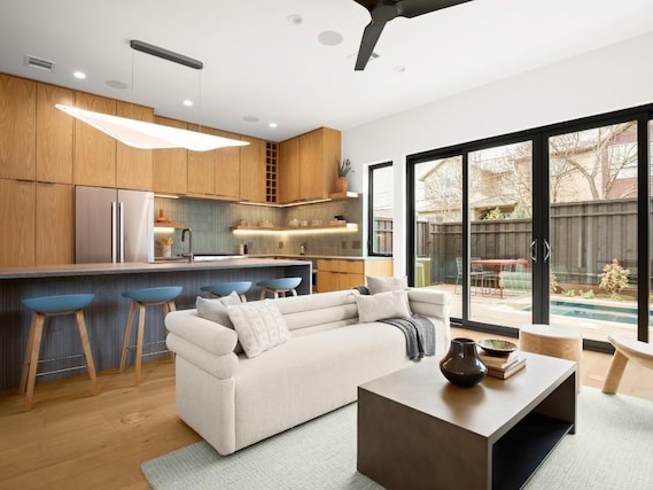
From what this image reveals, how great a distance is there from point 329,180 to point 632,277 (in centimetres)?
432

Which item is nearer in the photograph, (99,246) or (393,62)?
(393,62)

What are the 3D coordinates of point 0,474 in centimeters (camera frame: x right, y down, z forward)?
(-161, 114, 188)

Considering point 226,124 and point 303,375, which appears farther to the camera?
point 226,124

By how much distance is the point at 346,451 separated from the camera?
204 cm

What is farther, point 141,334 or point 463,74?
point 463,74

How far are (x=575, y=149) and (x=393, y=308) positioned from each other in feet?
9.15

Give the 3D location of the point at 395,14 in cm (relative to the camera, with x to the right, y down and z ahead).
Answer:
(45, -152, 247)

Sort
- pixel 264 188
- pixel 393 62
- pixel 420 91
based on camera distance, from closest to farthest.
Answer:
pixel 393 62, pixel 420 91, pixel 264 188

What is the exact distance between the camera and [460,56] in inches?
153

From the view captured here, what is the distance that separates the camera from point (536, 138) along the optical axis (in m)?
4.28

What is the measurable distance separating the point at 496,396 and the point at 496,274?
131 inches

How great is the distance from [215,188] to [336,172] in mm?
2122

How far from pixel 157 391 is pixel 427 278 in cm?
390

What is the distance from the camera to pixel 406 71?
423cm

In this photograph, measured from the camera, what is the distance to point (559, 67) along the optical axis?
13.1 ft

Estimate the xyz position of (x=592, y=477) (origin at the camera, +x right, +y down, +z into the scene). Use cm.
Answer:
(128, 112, 179)

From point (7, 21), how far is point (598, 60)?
554cm

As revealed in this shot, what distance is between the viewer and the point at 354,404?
2.61 meters

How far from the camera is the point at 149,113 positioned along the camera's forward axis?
5.39m

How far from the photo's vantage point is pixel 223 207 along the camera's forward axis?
7.03 metres

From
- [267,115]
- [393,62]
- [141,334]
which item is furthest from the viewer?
[267,115]

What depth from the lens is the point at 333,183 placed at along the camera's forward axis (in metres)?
6.54
